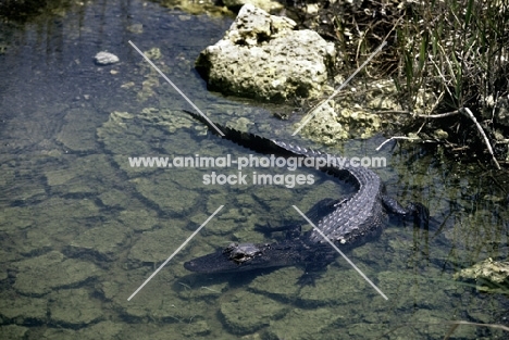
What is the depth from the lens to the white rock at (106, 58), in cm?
735.9
